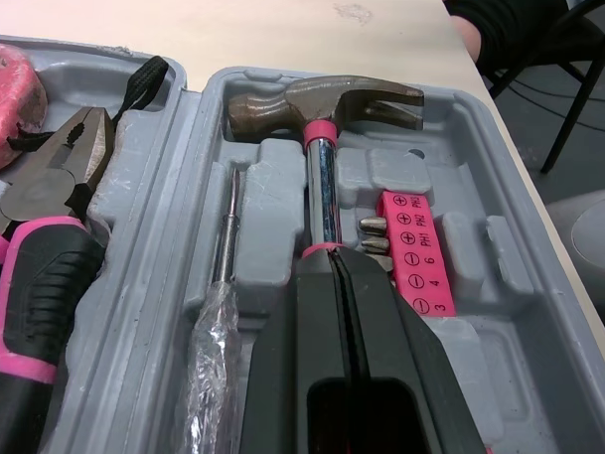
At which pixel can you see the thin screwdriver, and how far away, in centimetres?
column 224, row 245, 11 cm
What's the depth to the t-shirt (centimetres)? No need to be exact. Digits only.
Not in the image.
